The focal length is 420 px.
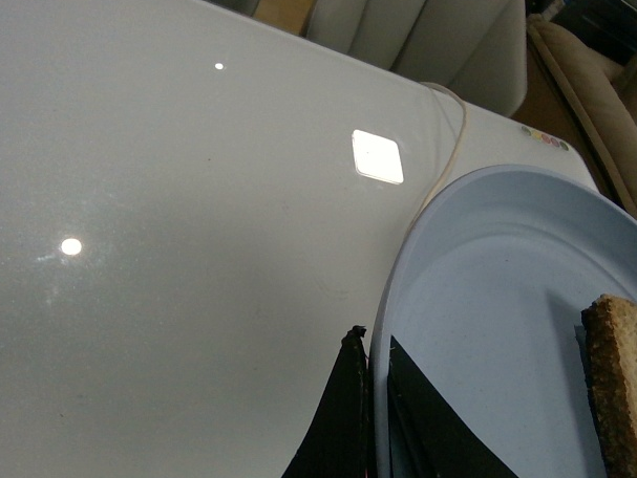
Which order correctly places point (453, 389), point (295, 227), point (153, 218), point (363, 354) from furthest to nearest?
1. point (295, 227)
2. point (153, 218)
3. point (453, 389)
4. point (363, 354)

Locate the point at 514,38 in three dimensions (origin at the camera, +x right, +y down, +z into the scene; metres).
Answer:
(0.377, -0.386, 0.798)

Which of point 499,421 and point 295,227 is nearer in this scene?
point 499,421

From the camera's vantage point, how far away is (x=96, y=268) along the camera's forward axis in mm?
325

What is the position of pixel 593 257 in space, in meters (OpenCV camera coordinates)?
(0.116, 0.008, 0.174)

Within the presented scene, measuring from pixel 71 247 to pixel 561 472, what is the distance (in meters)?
0.338

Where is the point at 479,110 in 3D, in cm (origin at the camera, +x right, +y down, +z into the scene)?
(28.7, -22.9, 74.5)

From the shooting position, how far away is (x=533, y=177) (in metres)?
0.150

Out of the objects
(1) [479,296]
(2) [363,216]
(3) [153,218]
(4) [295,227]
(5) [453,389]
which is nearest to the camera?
(5) [453,389]

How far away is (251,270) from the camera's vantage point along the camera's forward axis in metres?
0.384

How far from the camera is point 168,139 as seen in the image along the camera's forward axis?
418 mm

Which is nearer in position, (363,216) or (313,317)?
(313,317)

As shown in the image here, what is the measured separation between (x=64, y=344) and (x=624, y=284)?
333 mm

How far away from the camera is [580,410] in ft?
0.448

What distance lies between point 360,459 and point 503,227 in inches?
4.76

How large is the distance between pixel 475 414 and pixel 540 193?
0.284ft

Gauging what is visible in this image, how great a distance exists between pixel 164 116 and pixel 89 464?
0.317m

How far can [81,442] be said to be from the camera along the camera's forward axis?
0.880 feet

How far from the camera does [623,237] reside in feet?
0.559

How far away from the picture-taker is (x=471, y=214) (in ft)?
0.473

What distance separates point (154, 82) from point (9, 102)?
0.443 ft

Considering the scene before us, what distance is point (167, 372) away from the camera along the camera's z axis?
31.0 centimetres

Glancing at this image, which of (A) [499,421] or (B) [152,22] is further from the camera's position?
(B) [152,22]
